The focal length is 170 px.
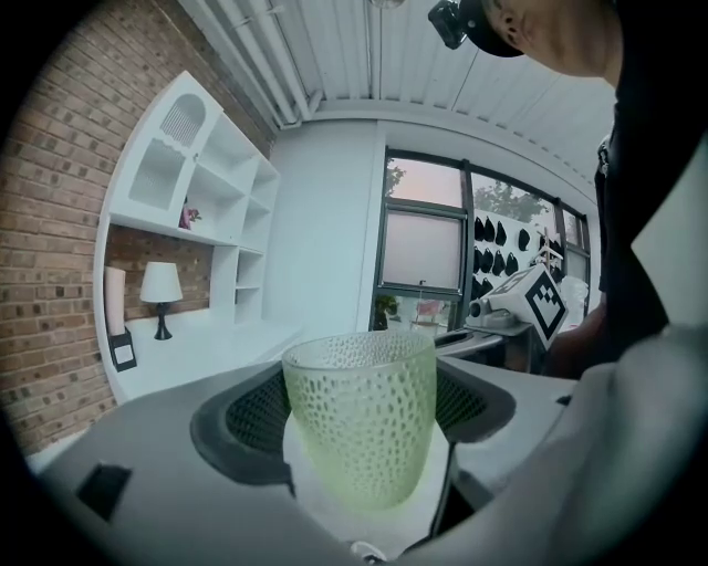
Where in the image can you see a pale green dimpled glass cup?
[360,415]

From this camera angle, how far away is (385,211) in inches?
59.93

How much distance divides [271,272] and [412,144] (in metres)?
1.90

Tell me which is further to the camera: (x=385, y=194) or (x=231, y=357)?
(x=385, y=194)

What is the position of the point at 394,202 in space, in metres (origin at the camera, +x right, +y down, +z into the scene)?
(0.366, -0.748, 1.499)

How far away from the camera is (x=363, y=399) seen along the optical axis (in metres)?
0.05

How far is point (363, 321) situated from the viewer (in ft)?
4.16

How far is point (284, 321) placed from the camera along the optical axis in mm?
1285

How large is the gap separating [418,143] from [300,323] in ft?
6.94

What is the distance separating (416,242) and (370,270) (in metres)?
0.63

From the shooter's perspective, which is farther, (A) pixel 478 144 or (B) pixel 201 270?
(A) pixel 478 144

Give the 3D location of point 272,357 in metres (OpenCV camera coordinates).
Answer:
(-0.423, 0.392, 0.750)

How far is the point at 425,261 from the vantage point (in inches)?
60.90

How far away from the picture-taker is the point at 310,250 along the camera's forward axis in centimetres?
128.8

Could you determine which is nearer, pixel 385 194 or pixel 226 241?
pixel 226 241

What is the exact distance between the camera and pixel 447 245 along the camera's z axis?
153.3cm

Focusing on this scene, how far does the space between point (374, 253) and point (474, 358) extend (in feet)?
3.85

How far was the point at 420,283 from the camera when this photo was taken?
1548 mm
